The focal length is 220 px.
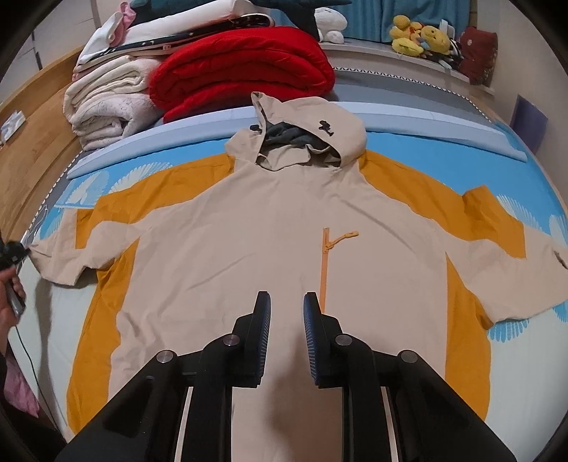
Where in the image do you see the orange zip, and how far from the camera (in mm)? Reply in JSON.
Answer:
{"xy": [325, 270], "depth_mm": 266}

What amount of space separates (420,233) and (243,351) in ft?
0.989

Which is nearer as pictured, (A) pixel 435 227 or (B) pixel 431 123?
(A) pixel 435 227

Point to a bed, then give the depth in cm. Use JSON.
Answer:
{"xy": [444, 149], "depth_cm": 41.0}

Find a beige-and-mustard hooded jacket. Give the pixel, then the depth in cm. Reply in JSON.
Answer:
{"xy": [284, 227], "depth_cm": 30.3}

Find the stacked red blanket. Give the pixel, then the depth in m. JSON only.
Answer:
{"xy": [241, 71], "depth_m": 0.465}

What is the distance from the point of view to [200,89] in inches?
20.34

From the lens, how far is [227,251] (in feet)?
0.947

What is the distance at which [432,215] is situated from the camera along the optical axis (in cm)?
29.8

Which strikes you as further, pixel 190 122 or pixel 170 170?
pixel 190 122

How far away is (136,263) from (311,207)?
287 millimetres

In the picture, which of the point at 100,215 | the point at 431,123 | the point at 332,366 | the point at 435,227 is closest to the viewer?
the point at 332,366

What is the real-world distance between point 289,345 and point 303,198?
0.695 ft

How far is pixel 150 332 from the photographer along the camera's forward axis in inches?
9.02

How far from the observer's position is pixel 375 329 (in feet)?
0.718

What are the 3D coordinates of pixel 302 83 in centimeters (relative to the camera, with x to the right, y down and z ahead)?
(4.6, -43.5, 49.2)

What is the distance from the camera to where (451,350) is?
185 mm

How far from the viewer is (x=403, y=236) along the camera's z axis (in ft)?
0.923

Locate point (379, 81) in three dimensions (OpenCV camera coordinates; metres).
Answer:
(0.410, -0.691, 0.701)

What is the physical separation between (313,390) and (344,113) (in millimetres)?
436

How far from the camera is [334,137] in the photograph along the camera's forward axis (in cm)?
32.9
